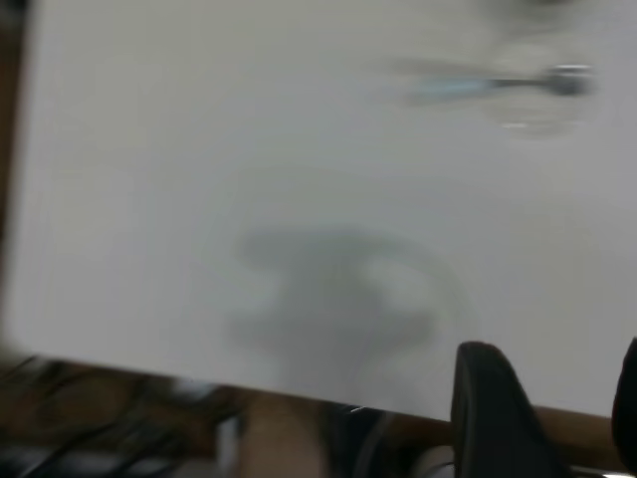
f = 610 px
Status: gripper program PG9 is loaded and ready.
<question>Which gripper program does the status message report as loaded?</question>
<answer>PG9</answer>
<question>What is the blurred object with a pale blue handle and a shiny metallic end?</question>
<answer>It appears to be a spoon.</answer>
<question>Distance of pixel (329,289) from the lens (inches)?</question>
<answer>20.7 inches</answer>
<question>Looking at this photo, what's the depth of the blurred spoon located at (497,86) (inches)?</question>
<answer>20.5 inches</answer>
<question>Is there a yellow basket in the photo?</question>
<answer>No, there is not.</answer>
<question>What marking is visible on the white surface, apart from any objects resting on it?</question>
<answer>A faint grey shadow</answer>
